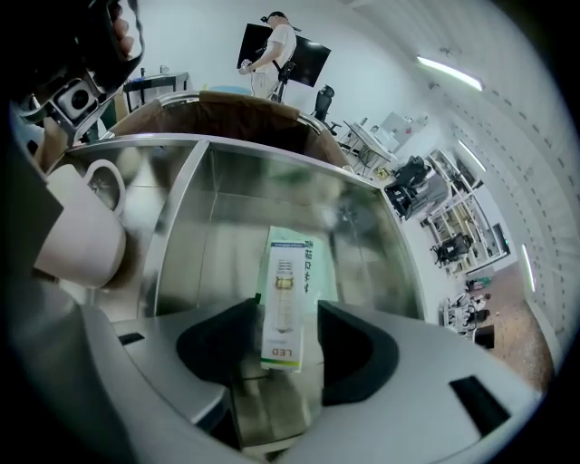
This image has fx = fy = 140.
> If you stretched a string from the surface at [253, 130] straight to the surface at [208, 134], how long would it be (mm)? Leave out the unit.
127
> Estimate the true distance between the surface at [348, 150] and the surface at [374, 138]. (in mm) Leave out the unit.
693
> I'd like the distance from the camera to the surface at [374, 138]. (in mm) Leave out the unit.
2039
